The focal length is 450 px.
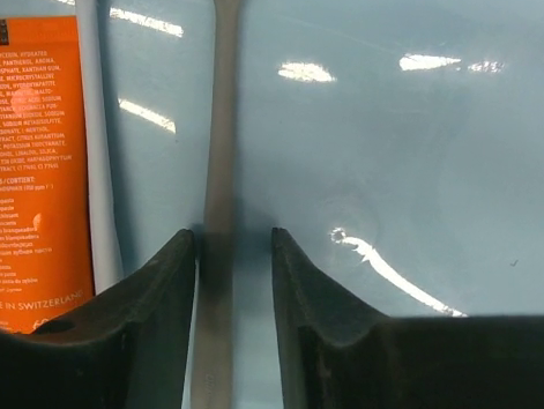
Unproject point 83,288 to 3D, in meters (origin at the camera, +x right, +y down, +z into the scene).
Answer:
(-0.058, 0.026, 0.139)

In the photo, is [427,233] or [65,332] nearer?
[65,332]

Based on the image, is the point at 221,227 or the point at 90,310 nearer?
the point at 90,310

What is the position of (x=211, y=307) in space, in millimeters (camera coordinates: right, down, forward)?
(-21, 35, 156)

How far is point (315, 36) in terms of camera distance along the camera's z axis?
129 mm

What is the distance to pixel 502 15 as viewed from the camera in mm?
129

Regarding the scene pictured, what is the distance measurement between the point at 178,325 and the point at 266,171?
5.7cm

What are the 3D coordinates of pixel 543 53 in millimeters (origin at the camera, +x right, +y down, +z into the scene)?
(80, -45, 134)

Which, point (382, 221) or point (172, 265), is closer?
point (172, 265)

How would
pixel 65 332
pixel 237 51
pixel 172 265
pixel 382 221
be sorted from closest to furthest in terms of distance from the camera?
pixel 65 332 < pixel 172 265 < pixel 237 51 < pixel 382 221

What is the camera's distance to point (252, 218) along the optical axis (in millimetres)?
149

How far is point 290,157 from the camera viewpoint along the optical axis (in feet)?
0.47

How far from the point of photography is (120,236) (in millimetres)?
149

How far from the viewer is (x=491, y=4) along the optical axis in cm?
12.8

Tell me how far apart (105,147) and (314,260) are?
7.7cm

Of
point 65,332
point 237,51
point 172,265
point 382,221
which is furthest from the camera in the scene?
point 382,221

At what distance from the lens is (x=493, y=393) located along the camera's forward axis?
0.103 ft

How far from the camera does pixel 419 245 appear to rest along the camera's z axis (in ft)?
0.51

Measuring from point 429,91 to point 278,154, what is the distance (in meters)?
0.05

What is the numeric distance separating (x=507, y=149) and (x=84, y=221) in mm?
134

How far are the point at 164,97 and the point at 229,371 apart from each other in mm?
98

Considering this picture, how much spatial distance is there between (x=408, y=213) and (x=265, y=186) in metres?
0.05

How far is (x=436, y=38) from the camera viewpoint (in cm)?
13.1
